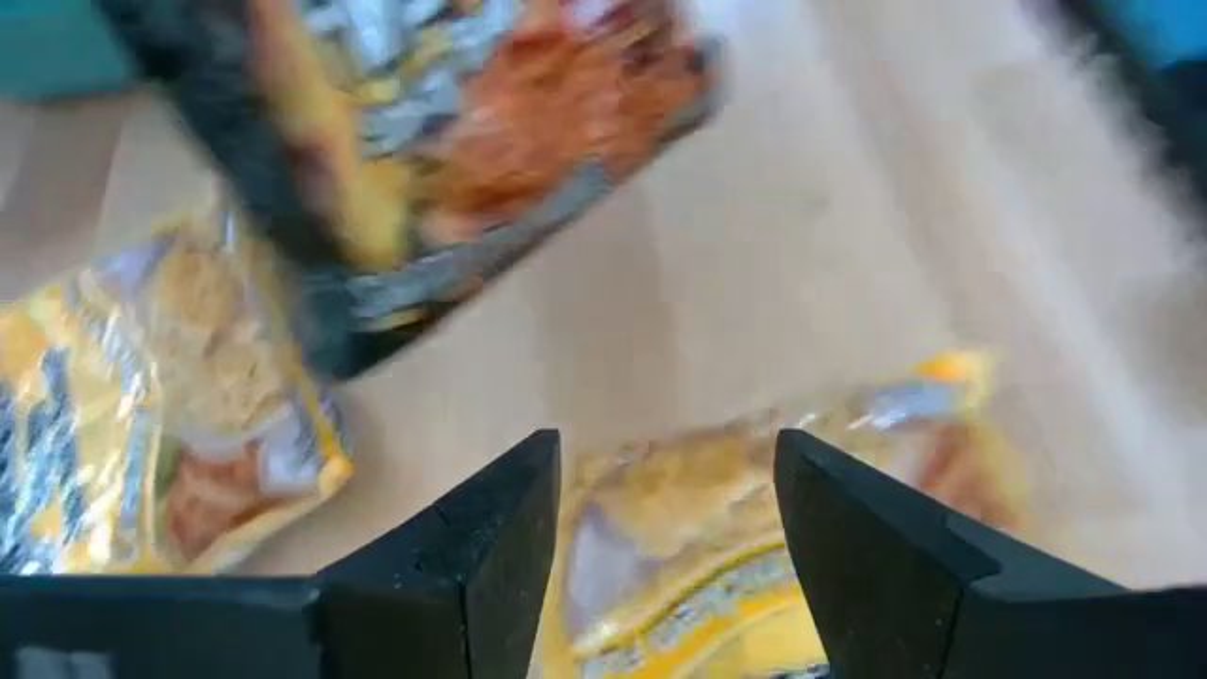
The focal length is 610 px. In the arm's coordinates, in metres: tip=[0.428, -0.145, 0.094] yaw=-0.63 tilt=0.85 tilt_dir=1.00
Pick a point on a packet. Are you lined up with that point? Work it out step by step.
Packet: pixel (672, 600)
Going straight down, the gripper lands at: (663, 540)
Gap right in the image ≈ 0.001 m
Gap up in the image ≈ -0.017 m
Image right, in the arm's axes = (cos(yaw), sin(yaw)) = (cos(-0.63), sin(-0.63)) = (0.808, -0.589)
Image up, in the arm's axes = (-sin(yaw), cos(yaw)) = (0.589, 0.808)
Move = gap right × image right + gap up × image up = 0.001 × (0.808, -0.589) + (-0.017) × (0.589, 0.808) = (-0.009, -0.014) m
New position = tip + move = (0.428, -0.145) + (-0.009, -0.014) = (0.419, -0.159) m
Distance to move = √((-0.009)² + (-0.014)²) = 0.017 m
Lined up (within 0.02 m)? 0.017 < 0.02, so yes
